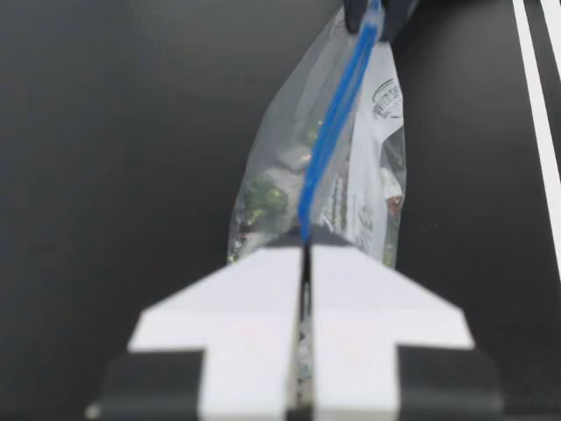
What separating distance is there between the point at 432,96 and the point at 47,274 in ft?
1.000

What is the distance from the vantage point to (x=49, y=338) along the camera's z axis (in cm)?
29.6

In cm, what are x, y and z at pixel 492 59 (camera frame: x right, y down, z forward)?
(16.6, -12.7, 47.7)

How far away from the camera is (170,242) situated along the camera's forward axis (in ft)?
1.106

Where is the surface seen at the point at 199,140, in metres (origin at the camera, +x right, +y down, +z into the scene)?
(-0.068, -0.046, 0.387)

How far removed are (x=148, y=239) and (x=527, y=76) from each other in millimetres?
334

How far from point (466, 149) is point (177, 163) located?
207 mm

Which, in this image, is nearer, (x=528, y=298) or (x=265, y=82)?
(x=528, y=298)

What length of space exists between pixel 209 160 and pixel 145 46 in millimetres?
129

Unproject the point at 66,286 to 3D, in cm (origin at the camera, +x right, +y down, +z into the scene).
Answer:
(-13.0, 4.4, 31.4)

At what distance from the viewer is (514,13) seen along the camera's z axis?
50.5 centimetres

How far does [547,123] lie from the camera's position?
0.431 m

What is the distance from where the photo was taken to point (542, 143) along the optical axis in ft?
1.370

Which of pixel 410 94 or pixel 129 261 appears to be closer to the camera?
pixel 129 261

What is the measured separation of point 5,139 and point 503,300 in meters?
0.338

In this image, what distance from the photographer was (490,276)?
344 millimetres

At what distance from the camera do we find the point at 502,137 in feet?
1.378

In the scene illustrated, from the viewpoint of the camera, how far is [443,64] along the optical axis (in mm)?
466

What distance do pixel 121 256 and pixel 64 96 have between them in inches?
5.73

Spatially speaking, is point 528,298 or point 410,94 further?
point 410,94

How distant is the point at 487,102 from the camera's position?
0.443m
